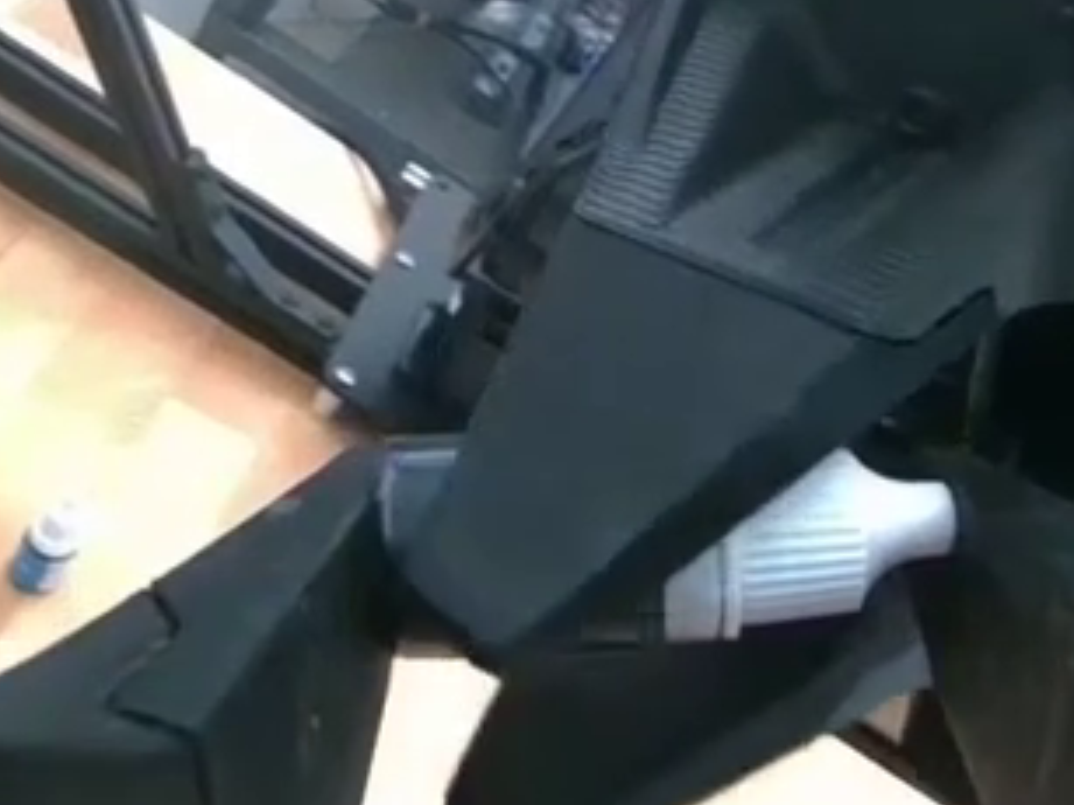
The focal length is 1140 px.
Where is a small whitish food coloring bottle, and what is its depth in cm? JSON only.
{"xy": [809, 551], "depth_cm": 8.9}
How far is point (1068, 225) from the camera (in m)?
0.10
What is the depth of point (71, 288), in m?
0.51
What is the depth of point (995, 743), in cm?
8.1
